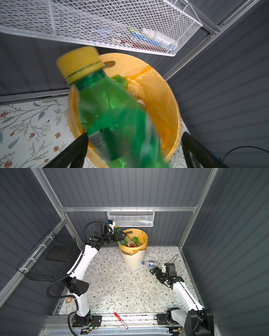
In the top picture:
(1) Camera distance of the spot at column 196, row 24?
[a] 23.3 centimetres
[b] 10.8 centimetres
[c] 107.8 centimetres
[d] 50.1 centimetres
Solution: a
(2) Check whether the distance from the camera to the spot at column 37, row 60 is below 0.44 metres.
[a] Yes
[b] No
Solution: a
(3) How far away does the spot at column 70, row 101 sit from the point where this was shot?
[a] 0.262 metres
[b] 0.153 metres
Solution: b
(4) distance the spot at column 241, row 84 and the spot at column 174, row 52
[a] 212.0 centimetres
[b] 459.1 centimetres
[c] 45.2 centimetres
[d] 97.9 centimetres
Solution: c
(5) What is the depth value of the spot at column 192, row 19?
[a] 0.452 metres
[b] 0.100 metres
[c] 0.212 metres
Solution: c
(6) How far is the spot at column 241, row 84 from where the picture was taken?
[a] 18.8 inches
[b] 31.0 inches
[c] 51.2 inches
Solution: a
